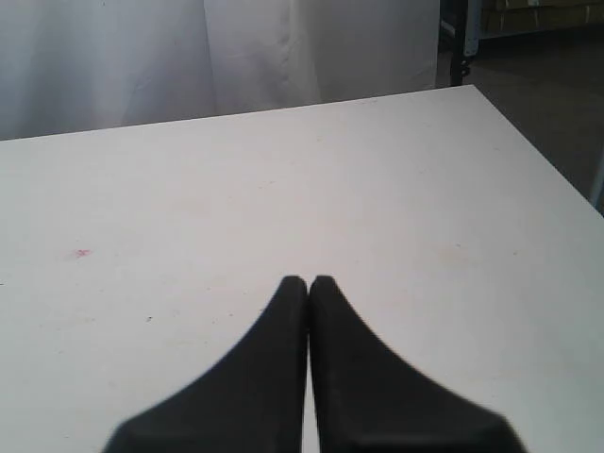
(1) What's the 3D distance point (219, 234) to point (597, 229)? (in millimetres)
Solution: about 341 mm
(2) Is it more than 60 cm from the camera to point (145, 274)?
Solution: no
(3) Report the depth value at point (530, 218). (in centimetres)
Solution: about 43 cm
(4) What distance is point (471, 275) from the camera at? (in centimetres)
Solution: about 38 cm
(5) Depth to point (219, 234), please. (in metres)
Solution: about 0.45 m
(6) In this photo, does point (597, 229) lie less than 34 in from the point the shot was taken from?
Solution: yes
